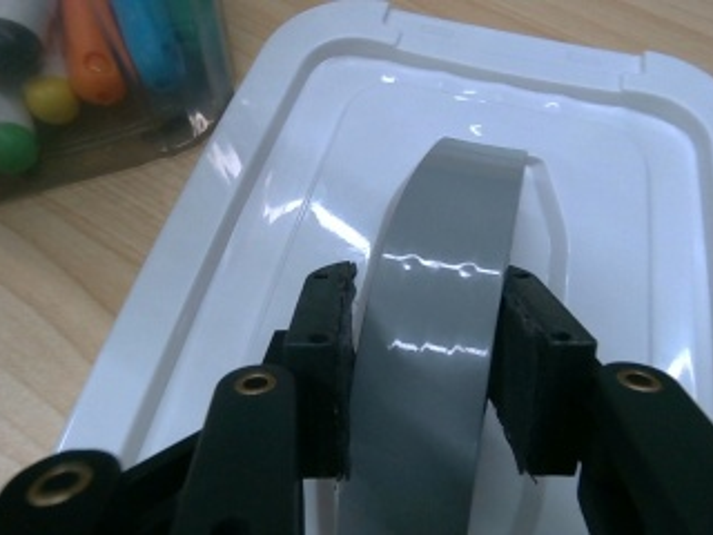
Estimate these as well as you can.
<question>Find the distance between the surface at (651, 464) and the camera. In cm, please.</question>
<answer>5.1</answer>
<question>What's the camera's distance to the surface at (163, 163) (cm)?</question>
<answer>16.3</answer>
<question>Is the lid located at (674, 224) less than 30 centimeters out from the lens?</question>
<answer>yes</answer>
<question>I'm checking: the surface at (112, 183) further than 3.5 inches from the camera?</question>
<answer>yes</answer>
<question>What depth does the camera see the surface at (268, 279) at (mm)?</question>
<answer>145</answer>
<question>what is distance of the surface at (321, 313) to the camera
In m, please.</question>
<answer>0.080</answer>
